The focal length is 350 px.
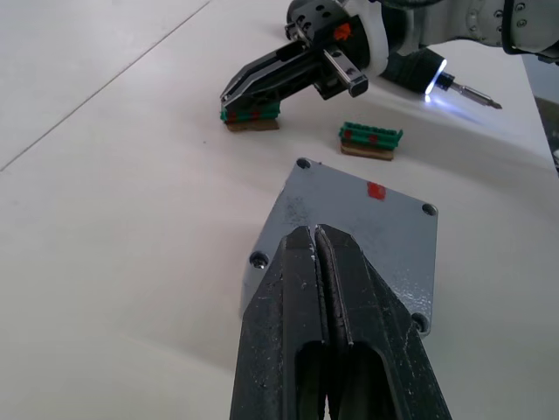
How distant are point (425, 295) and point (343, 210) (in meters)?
0.048

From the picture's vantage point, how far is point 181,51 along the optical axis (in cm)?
30.3

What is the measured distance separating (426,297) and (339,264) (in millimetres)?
83

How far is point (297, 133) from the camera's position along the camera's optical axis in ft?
0.838

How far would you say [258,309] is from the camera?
6.5cm

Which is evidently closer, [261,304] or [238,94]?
[261,304]

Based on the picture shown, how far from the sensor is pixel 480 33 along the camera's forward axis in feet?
0.755

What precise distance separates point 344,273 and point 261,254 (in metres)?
0.068

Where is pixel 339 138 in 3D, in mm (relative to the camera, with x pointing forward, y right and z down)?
(261, 45, -54)

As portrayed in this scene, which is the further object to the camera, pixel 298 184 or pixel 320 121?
pixel 320 121

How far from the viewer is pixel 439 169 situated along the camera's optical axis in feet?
0.856

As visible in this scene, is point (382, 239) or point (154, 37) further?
point (154, 37)

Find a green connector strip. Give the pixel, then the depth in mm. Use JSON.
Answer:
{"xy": [251, 113], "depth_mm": 241}

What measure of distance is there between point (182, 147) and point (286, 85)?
8.1 cm

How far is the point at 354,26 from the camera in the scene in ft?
0.701

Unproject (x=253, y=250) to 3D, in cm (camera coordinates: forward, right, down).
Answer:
(13.4, -1.0, 1.6)

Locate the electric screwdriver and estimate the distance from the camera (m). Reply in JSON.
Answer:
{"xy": [419, 70], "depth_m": 0.303}

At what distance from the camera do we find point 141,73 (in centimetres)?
27.6

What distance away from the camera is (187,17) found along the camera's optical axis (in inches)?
13.46
